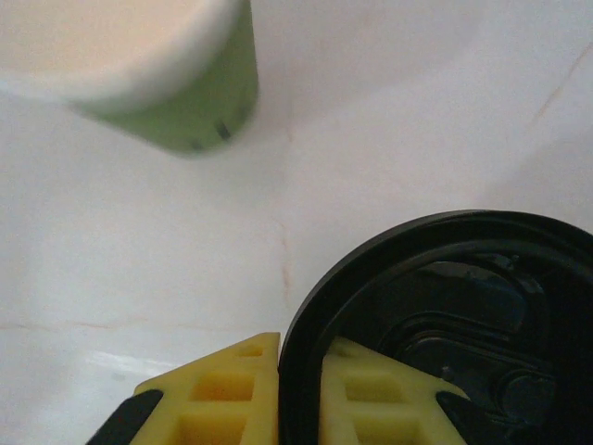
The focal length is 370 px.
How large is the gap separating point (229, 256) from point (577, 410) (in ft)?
0.48

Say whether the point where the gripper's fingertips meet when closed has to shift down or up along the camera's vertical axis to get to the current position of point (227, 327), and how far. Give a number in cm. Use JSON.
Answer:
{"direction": "down", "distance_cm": 2.0}

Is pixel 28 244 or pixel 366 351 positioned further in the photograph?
pixel 28 244

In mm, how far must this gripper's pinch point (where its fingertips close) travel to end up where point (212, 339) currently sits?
106

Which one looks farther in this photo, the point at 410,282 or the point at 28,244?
the point at 28,244

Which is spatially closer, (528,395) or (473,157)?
(528,395)

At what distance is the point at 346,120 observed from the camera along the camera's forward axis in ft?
0.63

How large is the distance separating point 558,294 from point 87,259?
20.6 centimetres

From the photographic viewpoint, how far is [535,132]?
186 mm

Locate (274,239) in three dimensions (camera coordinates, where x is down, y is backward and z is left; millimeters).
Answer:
(9, -189, 10)

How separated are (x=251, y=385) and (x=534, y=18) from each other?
0.752 ft

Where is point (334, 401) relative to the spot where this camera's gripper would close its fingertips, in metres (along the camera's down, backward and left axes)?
(-0.003, 0.032, -0.005)

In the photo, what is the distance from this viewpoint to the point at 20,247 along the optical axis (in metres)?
0.20

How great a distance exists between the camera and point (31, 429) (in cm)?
18.8

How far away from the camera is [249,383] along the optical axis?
7.0 centimetres

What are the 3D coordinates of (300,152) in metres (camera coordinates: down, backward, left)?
(-0.037, -0.192, -0.003)

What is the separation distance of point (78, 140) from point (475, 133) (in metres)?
0.21

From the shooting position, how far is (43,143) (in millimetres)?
201

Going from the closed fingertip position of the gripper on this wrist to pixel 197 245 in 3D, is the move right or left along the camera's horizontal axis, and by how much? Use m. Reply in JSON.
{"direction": "left", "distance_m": 0.052}

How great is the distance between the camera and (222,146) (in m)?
0.19

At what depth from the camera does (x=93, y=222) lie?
19.6cm

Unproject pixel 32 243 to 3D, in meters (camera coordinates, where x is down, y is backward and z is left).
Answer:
(0.011, -0.197, 0.143)

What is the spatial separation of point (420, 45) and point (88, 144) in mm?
188

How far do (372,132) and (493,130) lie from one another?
62 millimetres

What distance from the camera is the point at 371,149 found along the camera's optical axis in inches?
7.49
